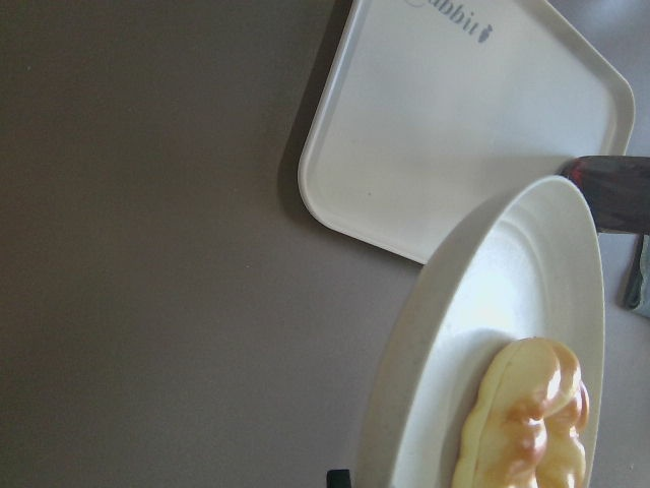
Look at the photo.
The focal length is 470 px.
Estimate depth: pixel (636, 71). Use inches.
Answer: Roughly 17.7 in.
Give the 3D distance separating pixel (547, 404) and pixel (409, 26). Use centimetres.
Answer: About 25.8 cm, straight-line.
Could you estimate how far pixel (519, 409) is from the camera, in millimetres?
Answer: About 180 mm from the camera.
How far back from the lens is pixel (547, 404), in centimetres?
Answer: 18.4 cm, roughly.
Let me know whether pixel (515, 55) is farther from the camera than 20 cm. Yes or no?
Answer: yes
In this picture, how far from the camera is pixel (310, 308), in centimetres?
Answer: 31.8 cm from the camera.
